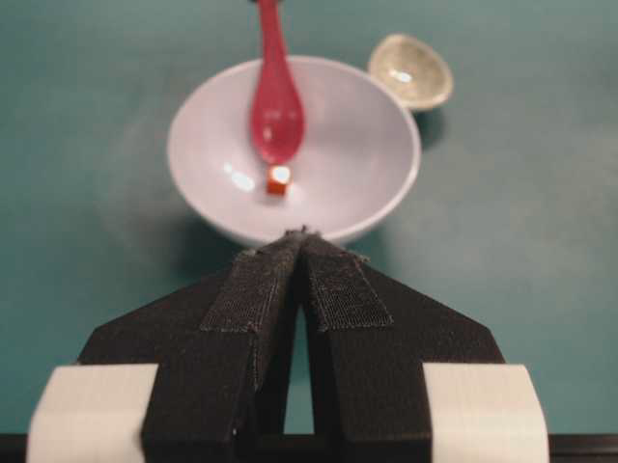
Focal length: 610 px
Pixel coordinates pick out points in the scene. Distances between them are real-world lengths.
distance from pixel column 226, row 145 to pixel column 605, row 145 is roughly 26.2 cm
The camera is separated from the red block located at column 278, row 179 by 38.3 cm.
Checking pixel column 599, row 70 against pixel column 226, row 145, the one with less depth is pixel column 226, row 145.
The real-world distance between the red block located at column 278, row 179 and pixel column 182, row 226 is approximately 6.6 cm.
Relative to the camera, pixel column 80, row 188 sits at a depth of 39.6 cm.
